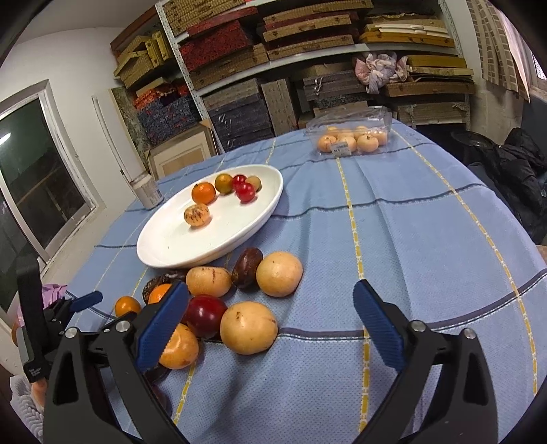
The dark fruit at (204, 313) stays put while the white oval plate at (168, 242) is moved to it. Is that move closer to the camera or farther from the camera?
Closer.
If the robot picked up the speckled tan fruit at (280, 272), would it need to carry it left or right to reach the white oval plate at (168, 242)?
Left.
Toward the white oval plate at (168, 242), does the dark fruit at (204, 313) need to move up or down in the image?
Up.
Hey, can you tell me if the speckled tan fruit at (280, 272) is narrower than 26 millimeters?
No.
